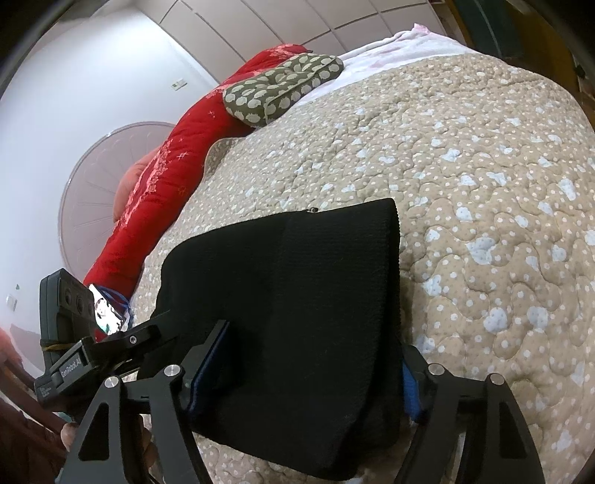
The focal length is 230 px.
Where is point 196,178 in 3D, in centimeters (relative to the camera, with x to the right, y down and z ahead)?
(-29.8, -24.7, 60.0)

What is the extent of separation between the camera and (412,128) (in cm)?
19.6

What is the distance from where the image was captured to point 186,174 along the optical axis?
581mm

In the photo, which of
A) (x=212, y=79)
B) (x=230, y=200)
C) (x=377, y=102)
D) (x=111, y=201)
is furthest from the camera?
(x=212, y=79)

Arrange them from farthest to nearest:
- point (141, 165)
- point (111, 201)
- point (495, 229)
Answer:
point (111, 201)
point (141, 165)
point (495, 229)

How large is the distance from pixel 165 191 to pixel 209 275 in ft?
1.877

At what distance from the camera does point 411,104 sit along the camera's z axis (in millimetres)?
222

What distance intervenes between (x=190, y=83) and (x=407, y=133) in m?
2.398

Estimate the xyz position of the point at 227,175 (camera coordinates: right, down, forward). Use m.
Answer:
(-0.168, -0.206, 0.498)

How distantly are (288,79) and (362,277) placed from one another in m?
0.762

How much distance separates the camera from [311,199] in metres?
0.227

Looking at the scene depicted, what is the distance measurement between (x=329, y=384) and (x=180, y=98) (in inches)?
94.65

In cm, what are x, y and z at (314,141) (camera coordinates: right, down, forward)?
(2.4, -17.8, 30.6)

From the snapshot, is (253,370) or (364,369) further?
(253,370)

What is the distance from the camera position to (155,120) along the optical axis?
1.428 metres

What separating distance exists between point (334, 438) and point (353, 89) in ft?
1.765

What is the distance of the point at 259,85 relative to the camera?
1.853 ft

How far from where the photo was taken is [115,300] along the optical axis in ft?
1.495

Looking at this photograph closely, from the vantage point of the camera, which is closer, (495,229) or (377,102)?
(495,229)

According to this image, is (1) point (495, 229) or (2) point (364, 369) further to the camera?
(1) point (495, 229)

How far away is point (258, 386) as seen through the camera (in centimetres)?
9.5

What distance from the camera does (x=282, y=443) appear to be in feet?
0.242

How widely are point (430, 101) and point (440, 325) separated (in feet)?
0.911
